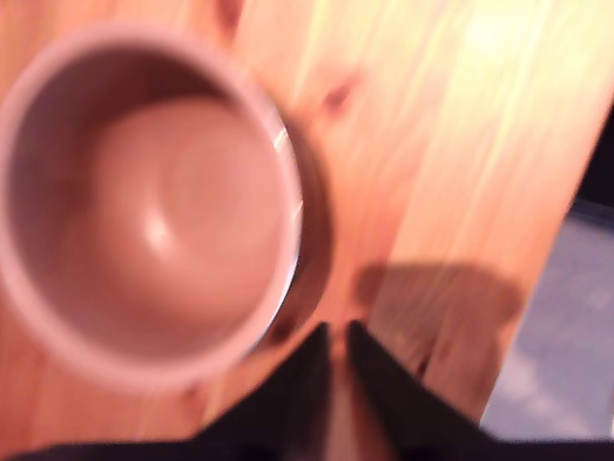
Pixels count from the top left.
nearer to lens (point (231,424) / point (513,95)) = point (231,424)
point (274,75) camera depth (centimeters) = 34.8
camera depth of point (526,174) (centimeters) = 30.9
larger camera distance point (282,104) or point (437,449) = point (282,104)
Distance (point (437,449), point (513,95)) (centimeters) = 28.5
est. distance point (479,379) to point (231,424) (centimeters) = 27.9
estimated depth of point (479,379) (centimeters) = 33.1
